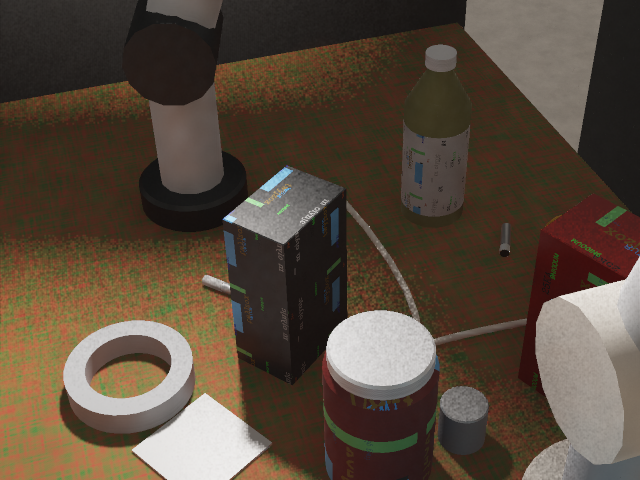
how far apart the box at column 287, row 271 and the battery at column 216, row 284 Close to 193 mm.
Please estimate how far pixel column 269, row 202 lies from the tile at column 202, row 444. 211 mm or so.
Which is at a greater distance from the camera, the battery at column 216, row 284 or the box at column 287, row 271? The farther one is the battery.
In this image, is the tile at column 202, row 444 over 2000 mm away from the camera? no
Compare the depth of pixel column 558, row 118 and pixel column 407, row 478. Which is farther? That would be pixel column 558, row 118.
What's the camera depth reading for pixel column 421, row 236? Roughly 1033 mm.
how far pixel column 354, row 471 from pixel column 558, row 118 About 1811 mm.
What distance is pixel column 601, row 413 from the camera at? It's roughly 594 mm from the lens.
